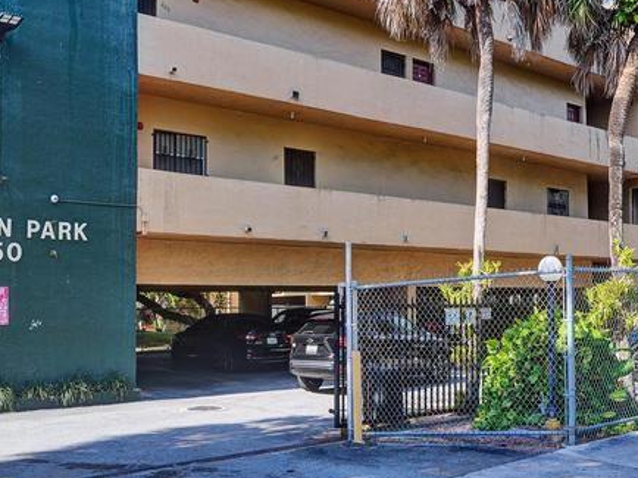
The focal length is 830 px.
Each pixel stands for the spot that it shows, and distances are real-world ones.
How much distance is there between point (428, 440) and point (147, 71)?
34.5 ft

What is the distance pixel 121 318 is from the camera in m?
16.2

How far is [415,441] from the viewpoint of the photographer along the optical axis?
10394 millimetres

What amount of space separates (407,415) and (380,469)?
267 cm

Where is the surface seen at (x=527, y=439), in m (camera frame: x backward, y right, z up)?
(-9.84, 2.53, -2.43)

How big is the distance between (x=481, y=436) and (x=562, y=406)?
1115 mm

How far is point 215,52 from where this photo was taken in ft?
60.6

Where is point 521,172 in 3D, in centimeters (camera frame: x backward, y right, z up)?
(-2780, 683, 221)

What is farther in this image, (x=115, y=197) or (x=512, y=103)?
(x=512, y=103)

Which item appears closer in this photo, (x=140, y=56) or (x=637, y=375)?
(x=637, y=375)

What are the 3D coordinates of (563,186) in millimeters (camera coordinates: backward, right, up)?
(-29502, 8805, 1887)

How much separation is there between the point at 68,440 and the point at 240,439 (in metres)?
2.36

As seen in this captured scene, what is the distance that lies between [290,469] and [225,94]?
39.2 ft

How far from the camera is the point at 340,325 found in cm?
1110

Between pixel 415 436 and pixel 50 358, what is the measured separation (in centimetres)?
792

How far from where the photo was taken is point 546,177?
2868 cm

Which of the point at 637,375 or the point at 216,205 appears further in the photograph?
the point at 216,205

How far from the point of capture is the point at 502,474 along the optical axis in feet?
26.5

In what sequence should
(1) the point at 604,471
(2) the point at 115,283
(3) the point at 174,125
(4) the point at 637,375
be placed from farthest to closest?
(3) the point at 174,125
(2) the point at 115,283
(4) the point at 637,375
(1) the point at 604,471

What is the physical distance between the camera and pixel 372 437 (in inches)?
413

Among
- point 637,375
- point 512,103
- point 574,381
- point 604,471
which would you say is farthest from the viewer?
point 512,103

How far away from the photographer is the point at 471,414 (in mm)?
11475

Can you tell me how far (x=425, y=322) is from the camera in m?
12.0
